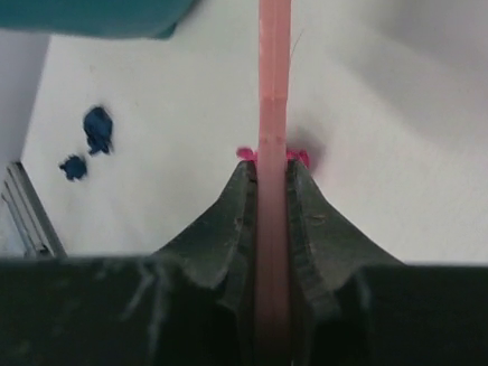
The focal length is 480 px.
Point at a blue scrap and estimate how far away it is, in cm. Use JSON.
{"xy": [97, 123], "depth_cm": 59.7}
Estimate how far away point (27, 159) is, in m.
0.81
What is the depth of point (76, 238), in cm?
65.8
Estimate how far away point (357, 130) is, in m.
0.34
